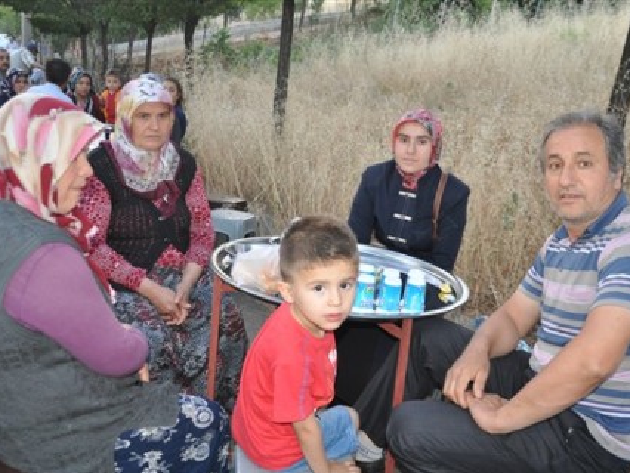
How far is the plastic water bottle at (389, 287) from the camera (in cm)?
264.3
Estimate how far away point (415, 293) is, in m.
2.648
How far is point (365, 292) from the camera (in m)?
2.631
